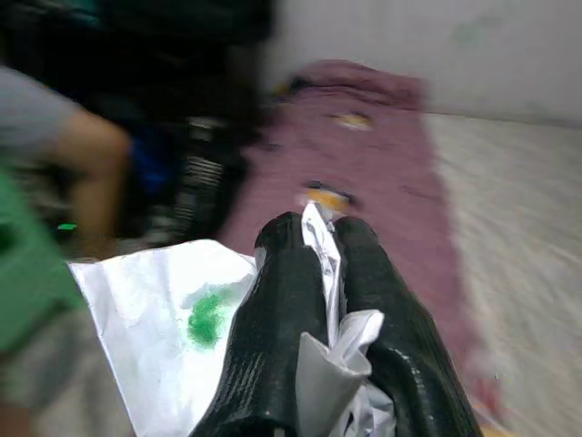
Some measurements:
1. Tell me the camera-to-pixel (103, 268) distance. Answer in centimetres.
10.5
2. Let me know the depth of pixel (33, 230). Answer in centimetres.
86.8
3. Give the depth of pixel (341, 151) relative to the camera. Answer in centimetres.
93.6
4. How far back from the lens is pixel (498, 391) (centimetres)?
46.0
